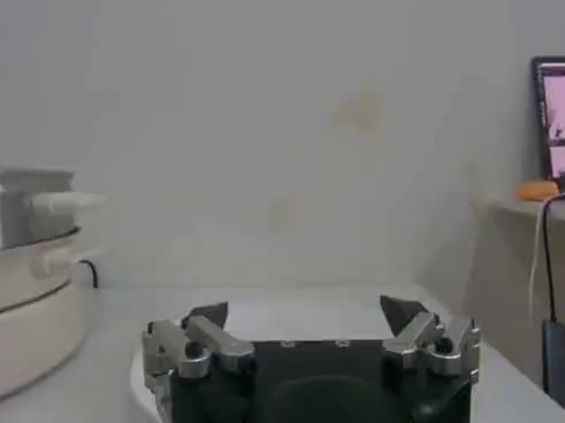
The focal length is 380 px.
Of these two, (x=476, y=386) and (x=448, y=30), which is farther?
(x=448, y=30)

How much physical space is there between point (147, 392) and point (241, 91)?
1.697 feet

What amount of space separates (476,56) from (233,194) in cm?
50.0

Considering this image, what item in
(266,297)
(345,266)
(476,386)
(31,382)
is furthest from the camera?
(345,266)

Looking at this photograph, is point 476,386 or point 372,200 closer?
point 476,386

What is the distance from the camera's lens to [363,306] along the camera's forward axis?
573 millimetres

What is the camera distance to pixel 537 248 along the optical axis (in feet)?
1.661

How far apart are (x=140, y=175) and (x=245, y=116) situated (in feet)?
0.737

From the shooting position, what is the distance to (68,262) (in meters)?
0.401

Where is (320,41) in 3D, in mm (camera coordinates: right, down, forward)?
(67, -300, 665)

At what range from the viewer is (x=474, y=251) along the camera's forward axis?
690mm

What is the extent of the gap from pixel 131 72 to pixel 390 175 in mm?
506

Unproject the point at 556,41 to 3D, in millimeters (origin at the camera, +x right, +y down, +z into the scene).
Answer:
(480, -297, 646)

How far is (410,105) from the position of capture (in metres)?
0.671

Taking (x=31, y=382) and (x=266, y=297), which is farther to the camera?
(x=266, y=297)

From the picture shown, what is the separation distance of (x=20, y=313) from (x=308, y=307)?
0.355 m

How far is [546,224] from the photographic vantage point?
1.641 feet

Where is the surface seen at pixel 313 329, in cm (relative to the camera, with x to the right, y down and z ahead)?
(4.2, 15.8, 50.1)

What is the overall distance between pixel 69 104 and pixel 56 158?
0.103 metres

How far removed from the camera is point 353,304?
587 mm

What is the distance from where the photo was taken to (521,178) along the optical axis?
672 millimetres

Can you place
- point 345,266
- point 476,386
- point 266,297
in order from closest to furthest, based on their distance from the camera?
point 476,386, point 266,297, point 345,266

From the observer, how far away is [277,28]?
2.183 feet
